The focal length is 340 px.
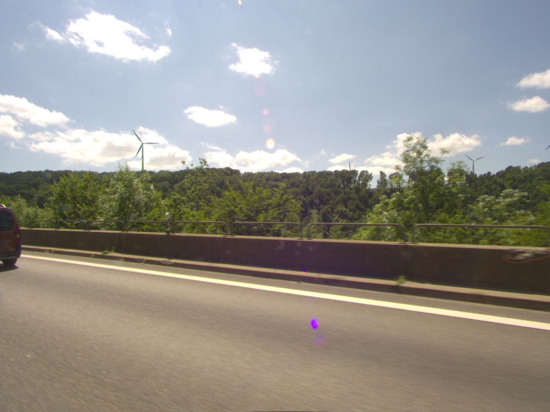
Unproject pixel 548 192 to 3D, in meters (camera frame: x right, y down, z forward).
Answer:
(10.65, -0.52, 12.75)

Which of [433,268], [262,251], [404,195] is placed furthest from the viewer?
[404,195]

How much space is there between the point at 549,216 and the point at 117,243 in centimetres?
1488

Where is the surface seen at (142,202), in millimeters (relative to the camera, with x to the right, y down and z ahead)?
(-8325, -203, 21613)

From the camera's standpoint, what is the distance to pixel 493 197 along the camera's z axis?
55.8 feet

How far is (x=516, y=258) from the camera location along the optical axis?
5.74m

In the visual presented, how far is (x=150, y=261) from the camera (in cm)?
1040

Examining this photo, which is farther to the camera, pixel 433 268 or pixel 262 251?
pixel 262 251

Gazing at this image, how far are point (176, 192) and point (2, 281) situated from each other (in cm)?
1937

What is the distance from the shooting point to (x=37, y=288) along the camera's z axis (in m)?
7.14

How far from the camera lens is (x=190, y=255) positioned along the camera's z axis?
10329 millimetres

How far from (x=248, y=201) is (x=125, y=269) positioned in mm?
8034

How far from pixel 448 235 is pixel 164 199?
22.3 m

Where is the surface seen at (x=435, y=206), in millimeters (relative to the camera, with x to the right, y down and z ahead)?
(8786, 28, 18120)

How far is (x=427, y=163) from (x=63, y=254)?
62.3 feet

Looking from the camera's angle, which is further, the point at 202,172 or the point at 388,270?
the point at 202,172

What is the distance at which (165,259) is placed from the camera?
1044 centimetres

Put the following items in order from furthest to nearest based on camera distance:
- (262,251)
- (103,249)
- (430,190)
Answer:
(430,190), (103,249), (262,251)

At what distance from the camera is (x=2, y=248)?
8955mm

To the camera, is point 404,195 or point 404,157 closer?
point 404,157

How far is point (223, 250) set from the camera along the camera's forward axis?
9.61 meters

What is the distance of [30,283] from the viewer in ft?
25.5

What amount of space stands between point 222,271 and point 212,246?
1.32 m
